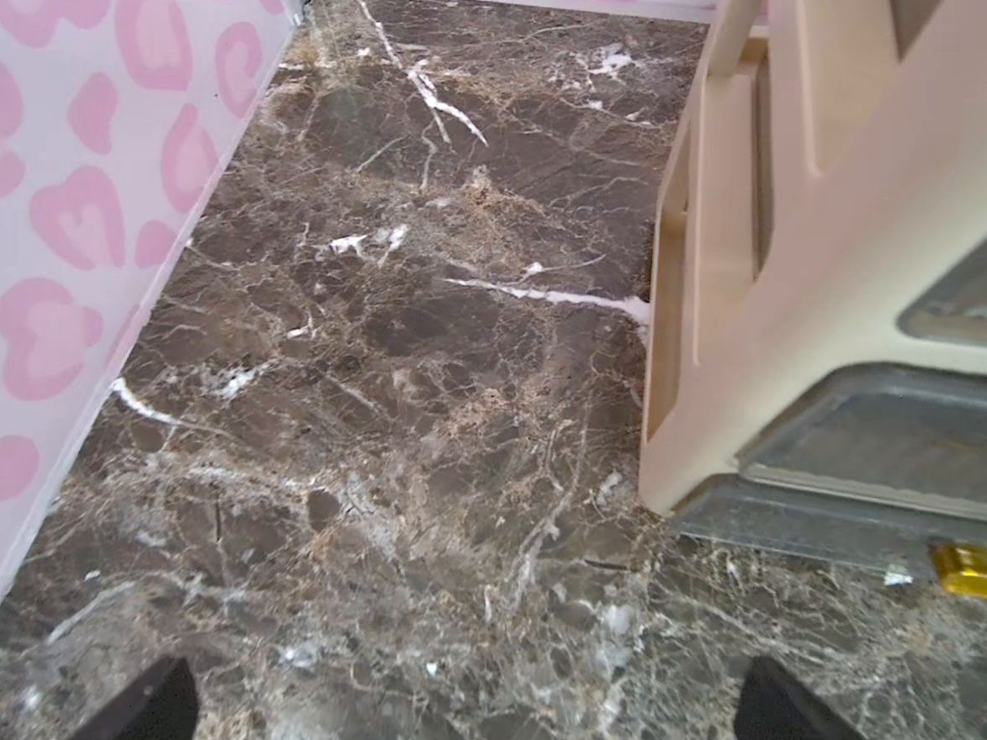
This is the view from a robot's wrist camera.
(1) Is the beige organizer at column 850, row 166 left or right of the robot hand?
a. right b. left
Solution: a
(2) How far does the hand have to reach forward to get level with the beige organizer?
a. 0.5 centimetres b. 1.7 centimetres c. 0.9 centimetres d. 3.3 centimetres
Solution: d
